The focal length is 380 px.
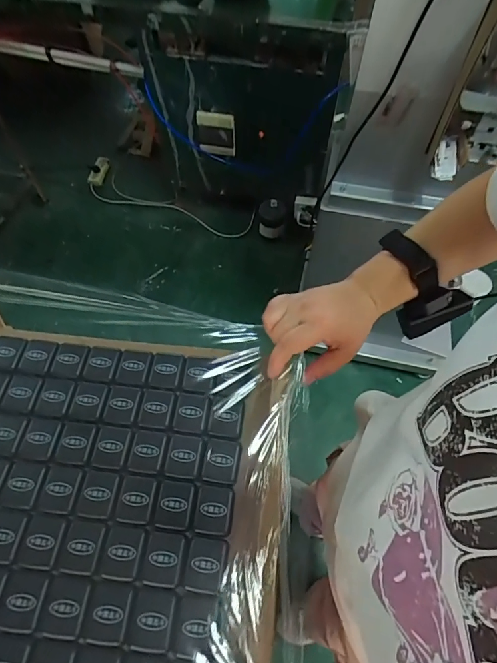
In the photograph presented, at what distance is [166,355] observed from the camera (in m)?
0.451

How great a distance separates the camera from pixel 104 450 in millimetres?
396

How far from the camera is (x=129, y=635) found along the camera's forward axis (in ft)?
1.058

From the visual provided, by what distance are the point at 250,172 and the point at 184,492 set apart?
1.365 meters

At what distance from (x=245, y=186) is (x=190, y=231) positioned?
334 millimetres

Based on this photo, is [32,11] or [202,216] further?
[202,216]

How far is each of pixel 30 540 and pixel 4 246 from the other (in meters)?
1.519

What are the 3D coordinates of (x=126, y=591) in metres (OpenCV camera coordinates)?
(-0.107, 0.228, 0.338)

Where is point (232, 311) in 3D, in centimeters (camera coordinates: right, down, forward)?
(-6.6, -8.0, 156.6)

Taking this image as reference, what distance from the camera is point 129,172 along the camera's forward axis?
5.425ft

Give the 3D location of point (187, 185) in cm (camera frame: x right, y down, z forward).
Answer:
(-25.3, -60.3, 159.3)

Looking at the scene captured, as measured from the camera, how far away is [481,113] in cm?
72.1

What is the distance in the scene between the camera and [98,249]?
1.730 metres

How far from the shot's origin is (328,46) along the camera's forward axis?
1100mm

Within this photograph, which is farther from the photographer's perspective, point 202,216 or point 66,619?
point 202,216

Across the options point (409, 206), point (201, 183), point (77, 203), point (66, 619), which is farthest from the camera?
point (77, 203)

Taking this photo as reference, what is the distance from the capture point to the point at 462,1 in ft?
1.929

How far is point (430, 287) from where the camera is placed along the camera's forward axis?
381mm

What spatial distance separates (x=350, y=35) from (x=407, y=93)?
0.206m

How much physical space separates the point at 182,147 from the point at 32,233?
0.749 metres

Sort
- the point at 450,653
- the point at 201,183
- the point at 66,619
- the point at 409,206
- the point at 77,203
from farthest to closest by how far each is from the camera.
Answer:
1. the point at 77,203
2. the point at 201,183
3. the point at 409,206
4. the point at 66,619
5. the point at 450,653

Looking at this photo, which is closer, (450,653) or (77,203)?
(450,653)

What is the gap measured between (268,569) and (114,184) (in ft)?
5.697
